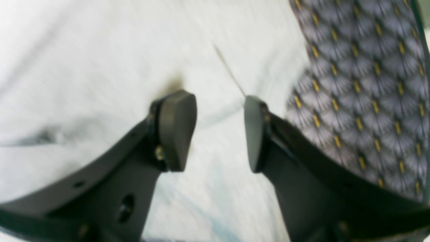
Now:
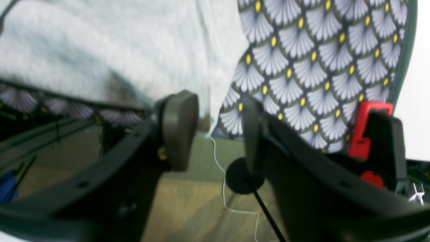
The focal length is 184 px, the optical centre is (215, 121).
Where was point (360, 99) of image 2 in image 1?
out of view
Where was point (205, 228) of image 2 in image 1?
out of view
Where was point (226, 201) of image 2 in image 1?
out of view
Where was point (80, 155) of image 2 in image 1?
out of view
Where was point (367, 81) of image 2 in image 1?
out of view
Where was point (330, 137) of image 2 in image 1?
out of view
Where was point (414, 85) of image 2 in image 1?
out of view
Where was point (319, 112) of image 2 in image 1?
out of view
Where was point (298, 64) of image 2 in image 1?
out of view
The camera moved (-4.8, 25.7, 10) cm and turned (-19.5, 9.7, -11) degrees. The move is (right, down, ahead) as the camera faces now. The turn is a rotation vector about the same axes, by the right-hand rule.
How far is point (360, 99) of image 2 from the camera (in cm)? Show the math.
Match in image 1: out of view, so can't triangulate
Depth by eye ≈ 17.6 cm
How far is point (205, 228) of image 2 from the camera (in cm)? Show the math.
Match in image 1: out of view, so can't triangulate
Depth by eye ≈ 107.4 cm
